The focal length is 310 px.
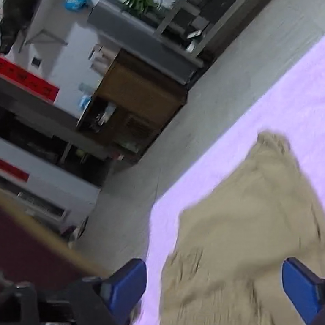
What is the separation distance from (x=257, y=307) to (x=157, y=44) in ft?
7.019

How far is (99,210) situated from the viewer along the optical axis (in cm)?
333.5

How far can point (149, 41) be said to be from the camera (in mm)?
2156

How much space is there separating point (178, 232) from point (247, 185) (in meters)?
0.162

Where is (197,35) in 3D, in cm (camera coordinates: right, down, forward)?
(22.7, -92.2, 212.8)

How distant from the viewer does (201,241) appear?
16.42 inches

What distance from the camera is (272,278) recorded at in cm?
27.7

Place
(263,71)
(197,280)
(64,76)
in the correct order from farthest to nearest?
(64,76)
(263,71)
(197,280)

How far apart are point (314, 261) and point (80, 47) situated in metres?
2.538

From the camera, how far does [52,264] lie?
23.85 inches

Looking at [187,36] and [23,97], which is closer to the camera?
[187,36]

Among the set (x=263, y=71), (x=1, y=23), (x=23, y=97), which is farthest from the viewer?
(x=23, y=97)

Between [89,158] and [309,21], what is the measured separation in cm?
378.6

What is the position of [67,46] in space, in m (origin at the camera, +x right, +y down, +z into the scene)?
(-0.813, -0.962, 2.414)

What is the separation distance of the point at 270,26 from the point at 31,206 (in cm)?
338.8

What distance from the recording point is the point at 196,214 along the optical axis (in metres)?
0.476

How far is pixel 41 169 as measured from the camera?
356.1 centimetres

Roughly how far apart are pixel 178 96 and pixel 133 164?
2.744 ft

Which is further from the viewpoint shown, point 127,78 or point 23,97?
point 23,97

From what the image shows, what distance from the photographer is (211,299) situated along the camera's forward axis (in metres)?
0.341

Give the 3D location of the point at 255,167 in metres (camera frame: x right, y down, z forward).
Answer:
(0.124, 0.005, 0.406)

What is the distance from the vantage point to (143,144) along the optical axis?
2614 mm

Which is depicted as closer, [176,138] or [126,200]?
[176,138]
